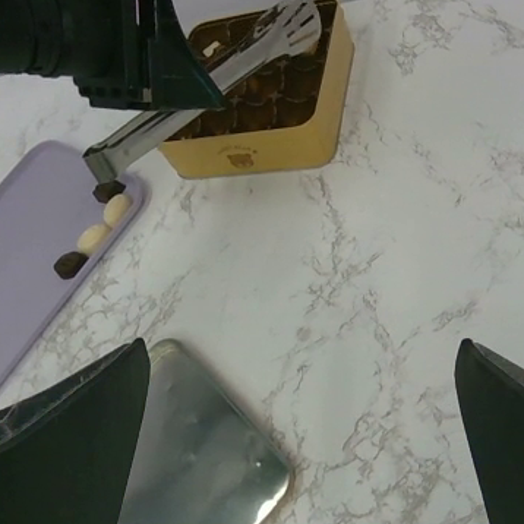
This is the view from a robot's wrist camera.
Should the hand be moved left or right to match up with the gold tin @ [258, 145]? Left
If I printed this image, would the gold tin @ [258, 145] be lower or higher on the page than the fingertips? Higher
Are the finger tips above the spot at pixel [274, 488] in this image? Yes
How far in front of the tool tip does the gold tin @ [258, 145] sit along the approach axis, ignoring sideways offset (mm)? 367 mm
